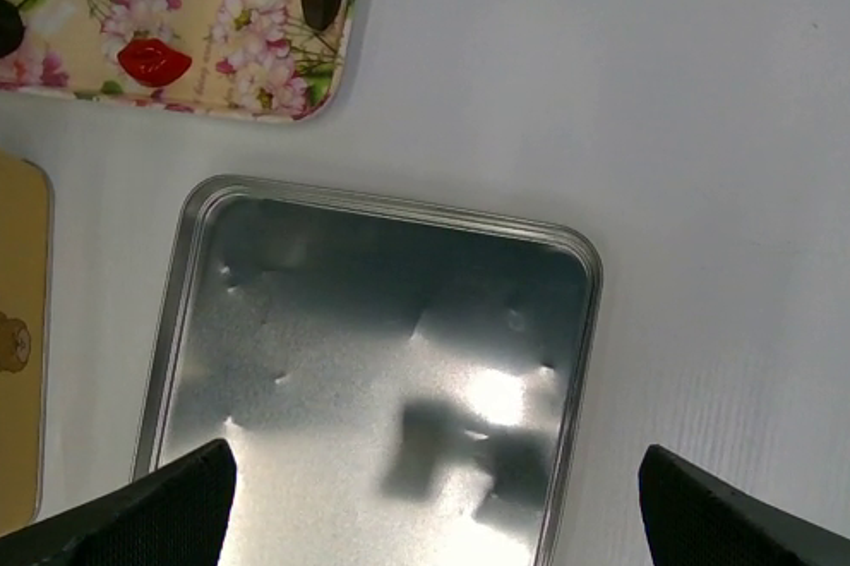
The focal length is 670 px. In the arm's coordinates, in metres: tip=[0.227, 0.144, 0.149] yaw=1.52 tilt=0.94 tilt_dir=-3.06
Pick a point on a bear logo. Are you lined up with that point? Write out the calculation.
Bear logo: at (12, 343)
Going straight down, the gripper lands at: (494, 441)
Gap right in the image ≈ -0.212 m
Gap up in the image ≈ 0.040 m
Image right, in the arm's axes = (cos(yaw), sin(yaw)) = (cos(1.52), sin(1.52)) = (0.051, 0.999)
Image up, in the arm's axes = (-sin(yaw), cos(yaw)) = (-0.999, 0.051)
Move = gap right × image right + gap up × image up = -0.212 × (0.051, 0.999) + 0.040 × (-0.999, 0.051) = (-0.051, -0.210) m
Target = tip + move = (0.227, 0.144) + (-0.051, -0.210) = (0.176, -0.066) m
Distance to move = √((-0.051)² + (-0.210)²) = 0.216 m
Lined up (within 0.02 m)? 0.216 ≥ 0.02, so no
